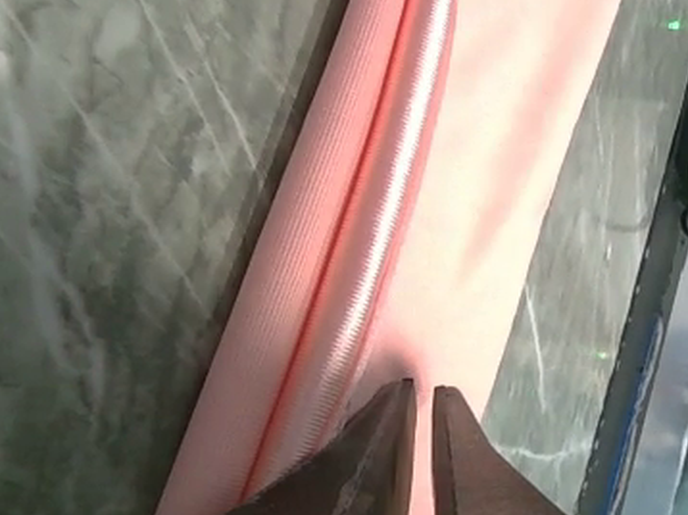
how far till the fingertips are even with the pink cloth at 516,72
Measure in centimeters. 6.7 centimetres
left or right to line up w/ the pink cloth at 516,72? Right
